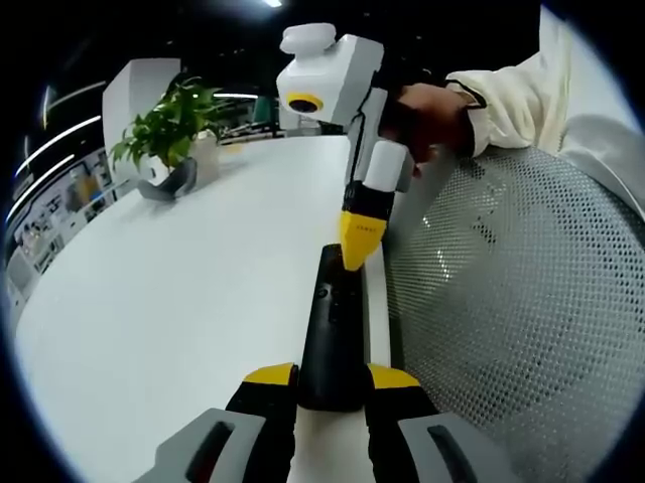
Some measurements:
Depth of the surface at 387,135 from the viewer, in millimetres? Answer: 114 millimetres.
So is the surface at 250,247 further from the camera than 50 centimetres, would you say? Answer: No.
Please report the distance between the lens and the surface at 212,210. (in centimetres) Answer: 31.7 centimetres.
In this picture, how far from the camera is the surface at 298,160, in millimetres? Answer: 563 millimetres.
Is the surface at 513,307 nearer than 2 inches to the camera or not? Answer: No.
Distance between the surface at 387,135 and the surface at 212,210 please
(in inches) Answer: 12.4 inches.
